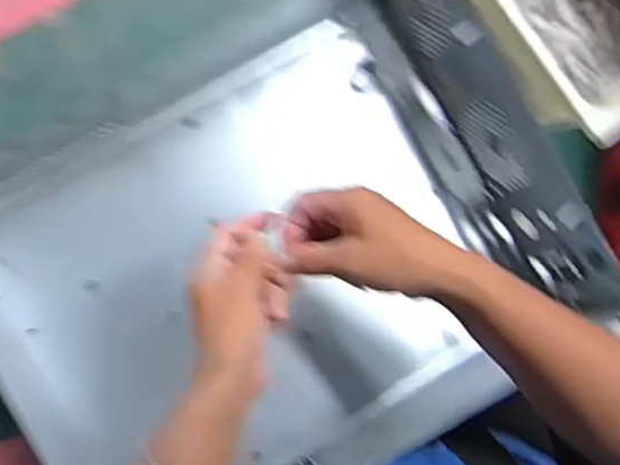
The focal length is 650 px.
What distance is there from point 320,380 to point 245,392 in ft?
0.543

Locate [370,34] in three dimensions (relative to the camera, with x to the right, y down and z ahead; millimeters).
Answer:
(52, -174, 600)

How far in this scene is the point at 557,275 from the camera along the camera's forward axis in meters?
0.561

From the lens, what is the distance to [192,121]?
0.564 meters

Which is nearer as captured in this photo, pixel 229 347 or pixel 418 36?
pixel 229 347

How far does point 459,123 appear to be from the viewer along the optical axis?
1.947ft

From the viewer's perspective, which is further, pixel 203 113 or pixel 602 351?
pixel 203 113

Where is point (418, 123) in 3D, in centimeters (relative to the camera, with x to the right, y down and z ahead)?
(9.5, -9.6, 60.5)

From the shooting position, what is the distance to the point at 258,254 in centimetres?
43.7

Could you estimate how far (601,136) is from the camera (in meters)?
0.521

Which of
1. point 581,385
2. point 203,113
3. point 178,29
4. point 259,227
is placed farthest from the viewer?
point 203,113

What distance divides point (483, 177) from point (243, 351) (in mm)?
301

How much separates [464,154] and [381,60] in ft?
0.366

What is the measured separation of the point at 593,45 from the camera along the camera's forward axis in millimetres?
583

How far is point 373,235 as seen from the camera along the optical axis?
16.25 inches

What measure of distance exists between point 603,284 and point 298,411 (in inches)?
10.32

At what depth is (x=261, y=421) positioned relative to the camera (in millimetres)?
548

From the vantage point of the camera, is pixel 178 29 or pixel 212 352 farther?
pixel 178 29

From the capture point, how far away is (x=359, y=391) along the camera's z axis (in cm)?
55.9

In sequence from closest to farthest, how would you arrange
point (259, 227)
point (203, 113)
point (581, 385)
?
1. point (581, 385)
2. point (259, 227)
3. point (203, 113)

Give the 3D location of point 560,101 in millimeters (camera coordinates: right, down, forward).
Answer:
(187, -98, 528)

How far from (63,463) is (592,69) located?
0.522 m

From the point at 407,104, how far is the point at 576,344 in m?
0.280
